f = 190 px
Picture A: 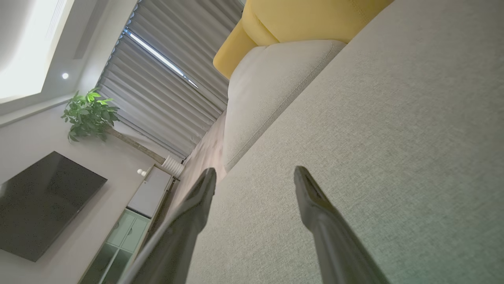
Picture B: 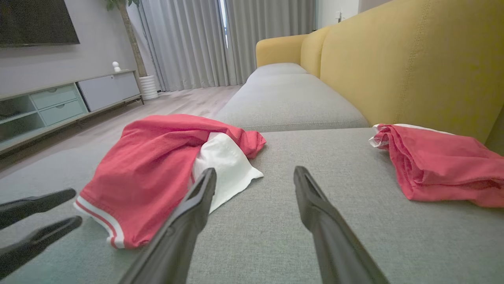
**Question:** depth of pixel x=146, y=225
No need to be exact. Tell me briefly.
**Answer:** It's roughly 21 centimeters from the lens.

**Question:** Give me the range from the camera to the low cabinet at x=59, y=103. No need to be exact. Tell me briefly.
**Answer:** Looks like 174 centimeters.

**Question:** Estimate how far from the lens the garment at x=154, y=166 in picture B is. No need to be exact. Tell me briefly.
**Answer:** Looks like 25 centimeters.

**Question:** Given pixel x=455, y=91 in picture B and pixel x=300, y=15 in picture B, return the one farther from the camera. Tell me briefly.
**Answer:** Probably pixel x=300, y=15 in picture B.

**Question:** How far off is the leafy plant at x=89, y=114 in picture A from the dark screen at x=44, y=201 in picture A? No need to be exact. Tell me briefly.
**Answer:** The distance is about 140 centimeters.

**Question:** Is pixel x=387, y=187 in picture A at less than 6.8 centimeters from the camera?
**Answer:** no

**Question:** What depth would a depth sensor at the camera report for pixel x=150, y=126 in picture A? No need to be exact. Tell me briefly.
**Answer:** 378 centimeters from the camera.

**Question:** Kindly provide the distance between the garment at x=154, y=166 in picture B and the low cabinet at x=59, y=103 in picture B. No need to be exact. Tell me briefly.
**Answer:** That's roughly 230 centimeters.

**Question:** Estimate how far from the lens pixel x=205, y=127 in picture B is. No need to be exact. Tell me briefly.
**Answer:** Close to 30 centimeters.

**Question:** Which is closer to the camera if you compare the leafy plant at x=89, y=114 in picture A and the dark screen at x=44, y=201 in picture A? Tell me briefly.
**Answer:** Going with the dark screen.

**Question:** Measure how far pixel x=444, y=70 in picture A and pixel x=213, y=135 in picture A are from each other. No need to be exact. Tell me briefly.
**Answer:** That's roughly 311 centimeters.

